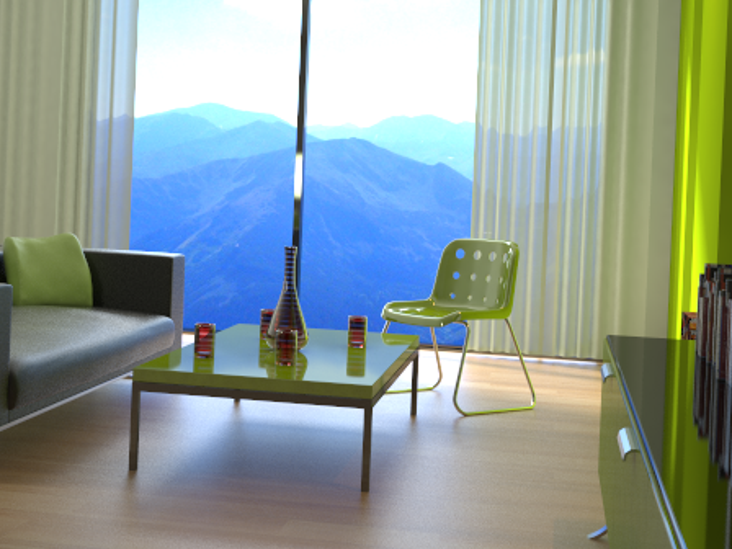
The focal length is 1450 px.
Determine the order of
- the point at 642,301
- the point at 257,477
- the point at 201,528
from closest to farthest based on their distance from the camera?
the point at 201,528 → the point at 257,477 → the point at 642,301

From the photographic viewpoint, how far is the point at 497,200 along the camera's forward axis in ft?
28.7

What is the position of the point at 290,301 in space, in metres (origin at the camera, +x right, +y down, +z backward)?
(-0.29, 0.10, -5.55)

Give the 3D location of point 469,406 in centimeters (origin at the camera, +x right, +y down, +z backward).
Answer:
(47, 60, -679)

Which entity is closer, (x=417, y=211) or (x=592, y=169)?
(x=592, y=169)

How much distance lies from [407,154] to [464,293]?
27.0 ft

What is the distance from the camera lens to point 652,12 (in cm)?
856

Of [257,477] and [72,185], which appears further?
[72,185]

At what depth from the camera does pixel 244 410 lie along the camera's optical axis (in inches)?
247

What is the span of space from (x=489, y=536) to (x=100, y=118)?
544 centimetres

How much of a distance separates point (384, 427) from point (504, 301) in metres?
1.02

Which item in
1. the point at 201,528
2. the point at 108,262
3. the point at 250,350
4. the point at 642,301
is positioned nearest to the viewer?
the point at 201,528

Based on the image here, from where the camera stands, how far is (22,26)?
9.09 m

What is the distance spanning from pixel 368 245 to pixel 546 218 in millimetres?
6579

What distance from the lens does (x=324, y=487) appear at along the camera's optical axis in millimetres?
4803

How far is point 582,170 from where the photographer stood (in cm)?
871

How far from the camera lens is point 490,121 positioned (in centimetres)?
872

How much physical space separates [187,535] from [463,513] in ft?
3.07

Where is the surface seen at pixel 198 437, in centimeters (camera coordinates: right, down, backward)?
(-64, 62, -557)

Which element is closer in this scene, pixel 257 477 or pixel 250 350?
pixel 257 477

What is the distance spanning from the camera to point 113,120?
900cm

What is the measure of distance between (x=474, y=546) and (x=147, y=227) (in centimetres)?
1121

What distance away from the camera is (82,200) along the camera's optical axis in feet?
29.8
